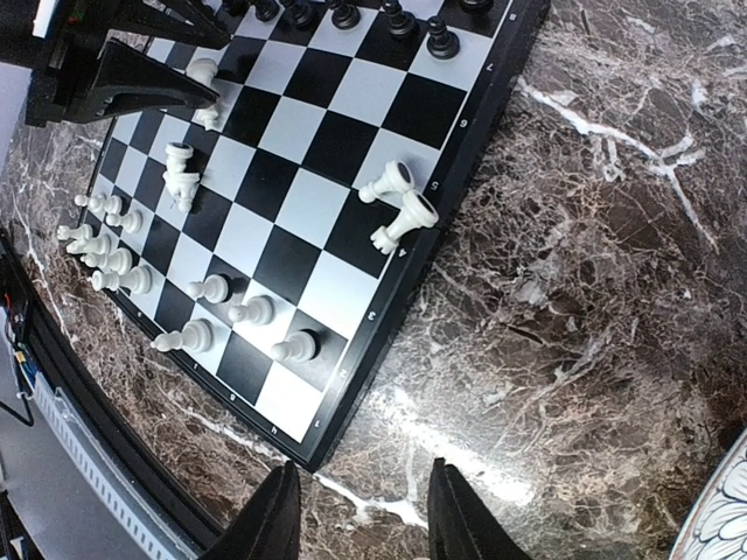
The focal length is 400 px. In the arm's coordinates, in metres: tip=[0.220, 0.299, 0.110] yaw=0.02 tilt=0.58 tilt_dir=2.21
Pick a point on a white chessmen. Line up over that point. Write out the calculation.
White chessmen: at (416, 215)
Spot straight below the gripper: (438, 391)
Error right in the picture ≈ -0.002 m
Error up in the picture ≈ 0.079 m
Picture right, in the arm's axes = (cos(yaw), sin(yaw)) = (cos(0.02), sin(0.02)) = (1.000, 0.020)
Picture up, in the arm's axes = (-sin(yaw), cos(yaw)) = (-0.020, 1.000)
Move = error right · picture right + error up · picture up = -0.002 · (1.000, 0.020) + 0.079 · (-0.020, 1.000) = (-0.004, 0.079) m
Goal = tip + move = (0.220, 0.299) + (-0.004, 0.079) = (0.216, 0.378) m
Distance to move = √((-0.004)² + 0.079²) = 0.079 m
Lined up before the move (within 0.02 m)? 0.079 ≥ 0.02, so no
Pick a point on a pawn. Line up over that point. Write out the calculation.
Pawn: at (214, 288)
Spot straight below the gripper: (438, 391)
Error right in the picture ≈ -0.115 m
Error up in the picture ≈ 0.050 m
Picture right, in the arm's axes = (cos(yaw), sin(yaw)) = (cos(0.02), sin(0.02)) = (1.000, 0.020)
Picture up, in the arm's axes = (-sin(yaw), cos(yaw)) = (-0.020, 1.000)
Move = error right · picture right + error up · picture up = -0.115 · (1.000, 0.020) + 0.050 · (-0.020, 1.000) = (-0.116, 0.048) m
Goal = tip + move = (0.220, 0.299) + (-0.116, 0.048) = (0.104, 0.347) m
Distance to move = √((-0.116)² + 0.048²) = 0.126 m
Lined up before the move (within 0.02 m)? 0.126 ≥ 0.02, so no
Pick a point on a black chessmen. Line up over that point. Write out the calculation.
Black chessmen: at (441, 46)
Spot straight below the gripper: (438, 391)
Error right in the picture ≈ 0.012 m
Error up in the picture ≈ 0.161 m
Picture right, in the arm's axes = (cos(yaw), sin(yaw)) = (cos(0.02), sin(0.02)) = (1.000, 0.020)
Picture up, in the arm's axes = (-sin(yaw), cos(yaw)) = (-0.020, 1.000)
Move = error right · picture right + error up · picture up = 0.012 · (1.000, 0.020) + 0.161 · (-0.020, 1.000) = (0.009, 0.161) m
Goal = tip + move = (0.220, 0.299) + (0.009, 0.161) = (0.229, 0.460) m
Distance to move = √(0.009² + 0.161²) = 0.161 m
Lined up before the move (within 0.02 m)? 0.161 ≥ 0.02, so no
